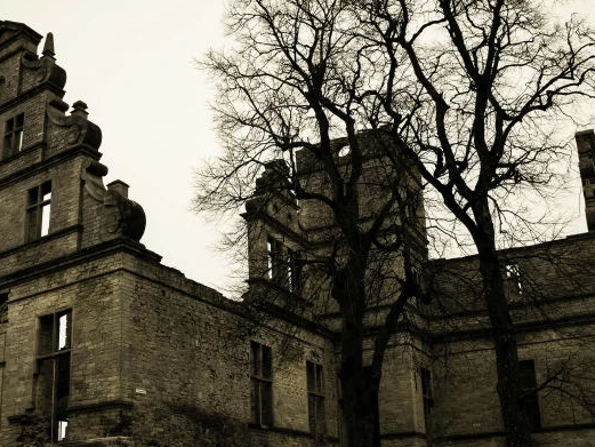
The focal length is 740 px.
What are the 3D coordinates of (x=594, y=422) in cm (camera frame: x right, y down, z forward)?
(957, 642, 2438)

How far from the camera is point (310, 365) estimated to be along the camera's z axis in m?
25.0

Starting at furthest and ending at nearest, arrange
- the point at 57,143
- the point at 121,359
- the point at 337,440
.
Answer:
the point at 337,440, the point at 57,143, the point at 121,359

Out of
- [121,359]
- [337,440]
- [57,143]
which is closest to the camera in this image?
[121,359]

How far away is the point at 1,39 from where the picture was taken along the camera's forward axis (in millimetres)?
22823

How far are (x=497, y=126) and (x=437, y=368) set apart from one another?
501 inches

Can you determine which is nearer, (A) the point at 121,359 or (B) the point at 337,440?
(A) the point at 121,359

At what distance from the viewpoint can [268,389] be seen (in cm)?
2258

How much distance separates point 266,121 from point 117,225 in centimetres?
451

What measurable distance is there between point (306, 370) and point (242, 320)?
175 inches

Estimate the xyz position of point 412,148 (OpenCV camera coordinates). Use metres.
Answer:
(2.73, -1.78, 17.80)

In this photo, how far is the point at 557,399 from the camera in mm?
25254

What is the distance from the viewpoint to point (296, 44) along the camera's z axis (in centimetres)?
1937

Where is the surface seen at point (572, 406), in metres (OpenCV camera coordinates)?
(9.01, 6.00, 24.74)

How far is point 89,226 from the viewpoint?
18502mm

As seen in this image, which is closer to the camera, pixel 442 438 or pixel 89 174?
pixel 89 174

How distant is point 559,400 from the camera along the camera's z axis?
82.6ft

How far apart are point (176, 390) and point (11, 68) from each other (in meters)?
11.2

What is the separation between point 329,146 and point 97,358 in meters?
7.64

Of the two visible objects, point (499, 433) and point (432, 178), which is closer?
point (432, 178)

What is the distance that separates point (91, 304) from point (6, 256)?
3884mm

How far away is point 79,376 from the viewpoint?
17.2m

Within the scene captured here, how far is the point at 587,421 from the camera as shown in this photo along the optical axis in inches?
969
